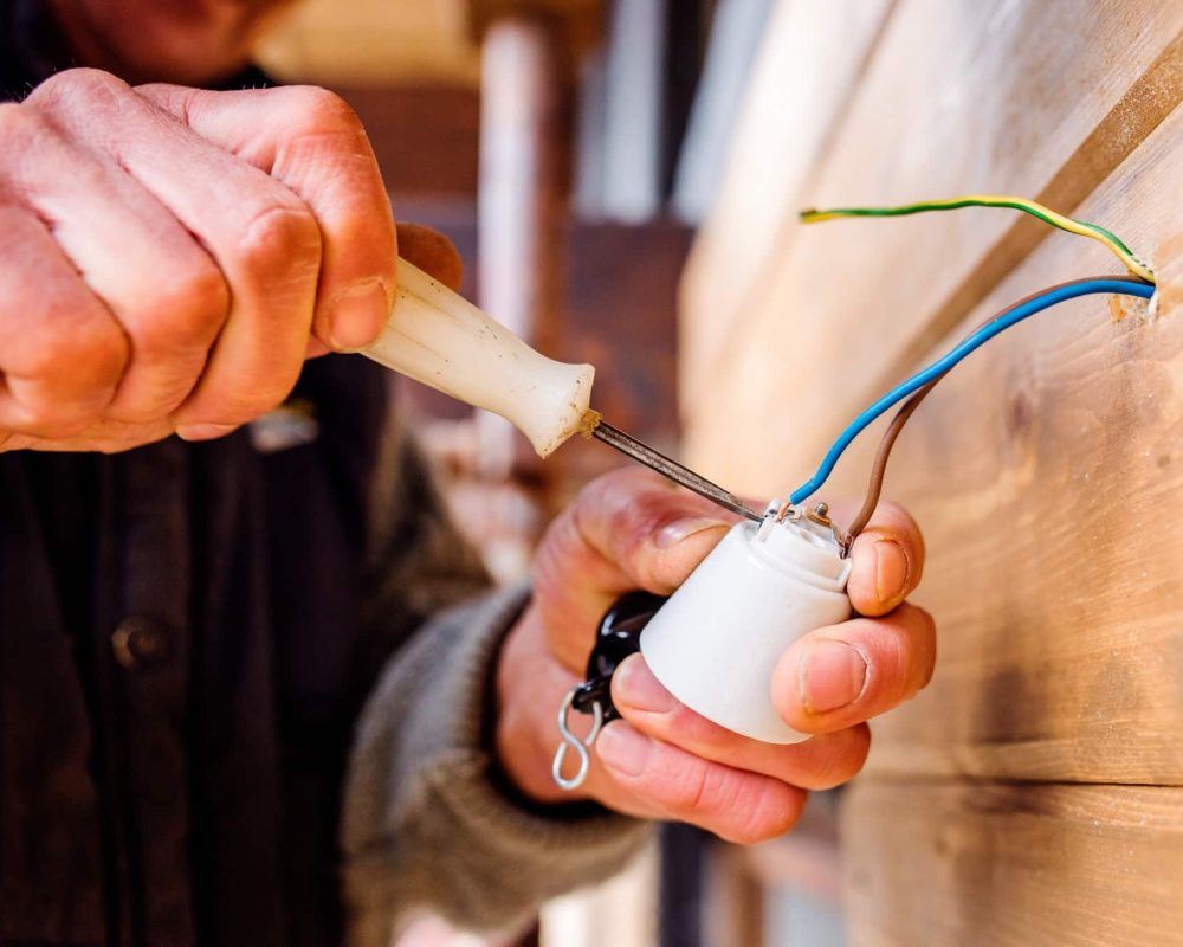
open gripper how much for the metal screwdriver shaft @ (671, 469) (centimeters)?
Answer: 0.4 centimeters wide.
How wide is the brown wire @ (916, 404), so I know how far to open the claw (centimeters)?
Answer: I'd say 0.3 centimeters.
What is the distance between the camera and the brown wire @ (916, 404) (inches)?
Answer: I'd estimate 15.1 inches.
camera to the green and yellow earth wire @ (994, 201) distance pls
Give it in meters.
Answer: It's 0.377 meters away.
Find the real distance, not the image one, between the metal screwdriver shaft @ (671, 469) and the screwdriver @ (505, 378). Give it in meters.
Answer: That's roughly 0.044 meters.
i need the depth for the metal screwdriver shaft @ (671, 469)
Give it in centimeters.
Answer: 39.1 centimeters or so.
